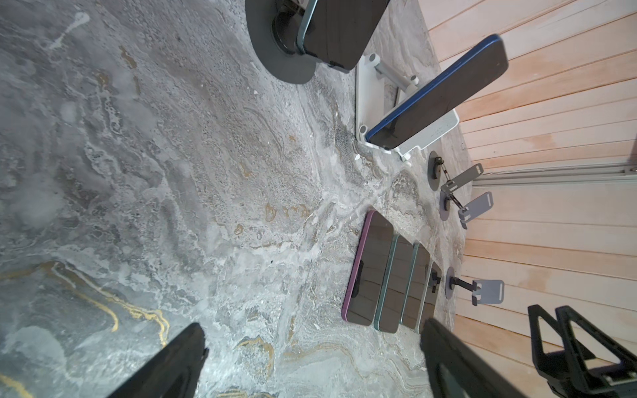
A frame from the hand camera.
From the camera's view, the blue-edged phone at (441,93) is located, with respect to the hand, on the right.
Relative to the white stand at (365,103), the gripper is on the left.
